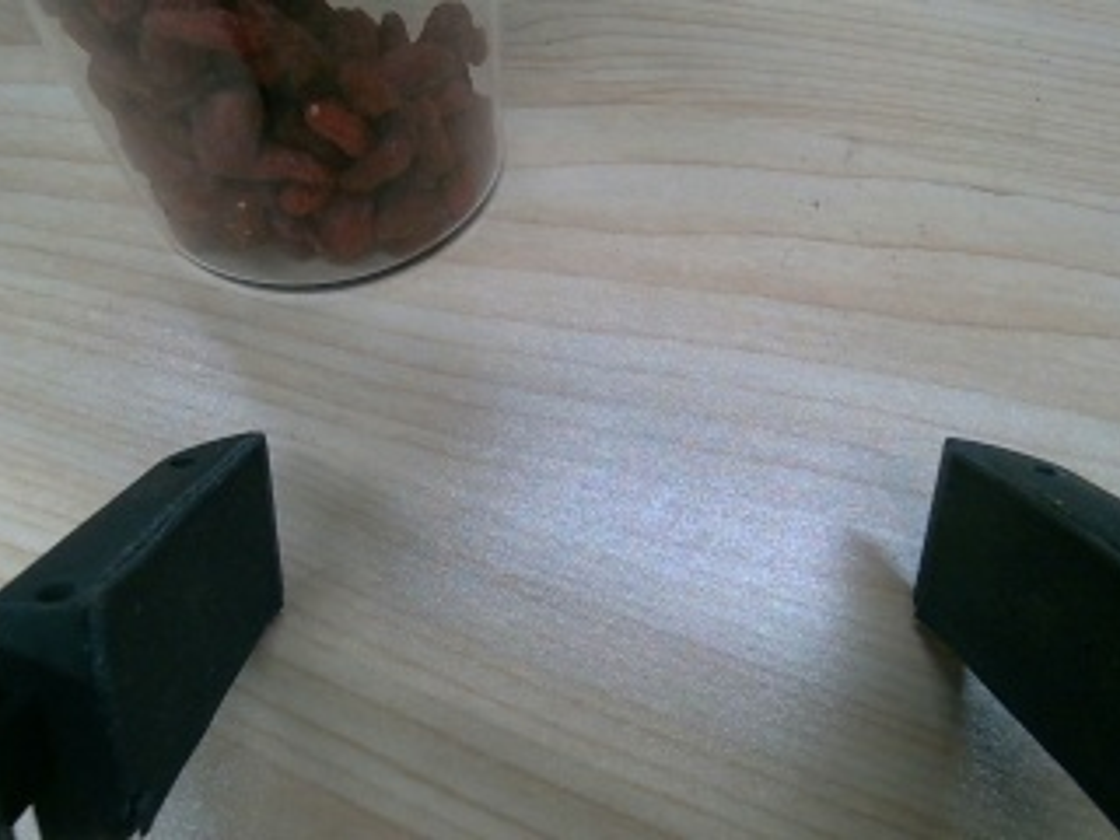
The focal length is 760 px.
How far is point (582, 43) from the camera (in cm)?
15.3
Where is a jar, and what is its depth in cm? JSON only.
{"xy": [299, 117], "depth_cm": 9.8}
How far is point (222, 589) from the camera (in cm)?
7.3
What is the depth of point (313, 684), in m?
0.09
